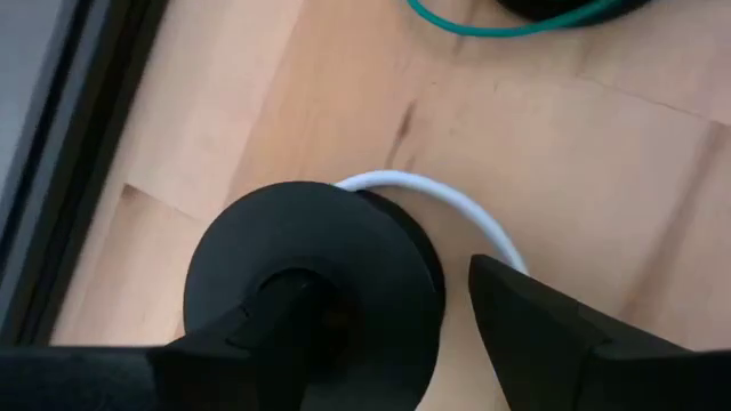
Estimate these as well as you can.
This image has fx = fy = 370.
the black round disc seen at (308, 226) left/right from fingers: left 24 mm
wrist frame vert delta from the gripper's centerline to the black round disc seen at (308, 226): up 22 mm
